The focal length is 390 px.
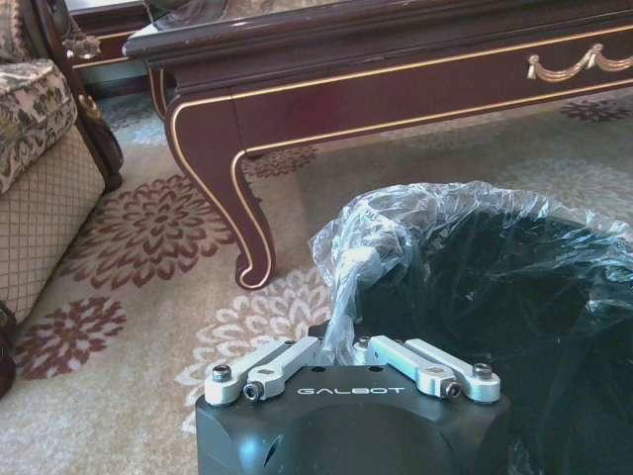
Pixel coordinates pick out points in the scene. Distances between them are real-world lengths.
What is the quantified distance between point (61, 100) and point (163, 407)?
0.77m

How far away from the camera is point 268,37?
537mm

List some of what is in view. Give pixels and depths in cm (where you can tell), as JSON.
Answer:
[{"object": "table", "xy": [395, 79], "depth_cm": 61.5}, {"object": "bin", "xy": [495, 297]}]

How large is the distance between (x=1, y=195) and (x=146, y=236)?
36.1 centimetres

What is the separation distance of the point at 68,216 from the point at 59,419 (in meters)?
0.55

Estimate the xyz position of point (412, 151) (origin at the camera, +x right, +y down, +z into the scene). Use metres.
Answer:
(0.310, -0.297, 1.264)

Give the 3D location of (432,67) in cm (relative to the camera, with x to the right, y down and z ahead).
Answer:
(18.2, -27.8, 61.2)

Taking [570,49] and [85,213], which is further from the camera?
[85,213]

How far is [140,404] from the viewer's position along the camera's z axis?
0.65 metres

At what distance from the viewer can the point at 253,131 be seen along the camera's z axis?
0.63m

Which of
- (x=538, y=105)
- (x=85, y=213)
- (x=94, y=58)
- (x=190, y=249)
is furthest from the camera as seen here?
(x=94, y=58)

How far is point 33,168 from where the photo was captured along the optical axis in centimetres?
87.7

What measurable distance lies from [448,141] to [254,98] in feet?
2.87

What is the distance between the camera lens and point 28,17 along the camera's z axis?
964 millimetres

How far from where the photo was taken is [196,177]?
665 mm

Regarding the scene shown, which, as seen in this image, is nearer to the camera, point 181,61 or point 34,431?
point 181,61

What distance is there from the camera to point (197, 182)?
671 mm

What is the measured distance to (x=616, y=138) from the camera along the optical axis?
114.6 centimetres
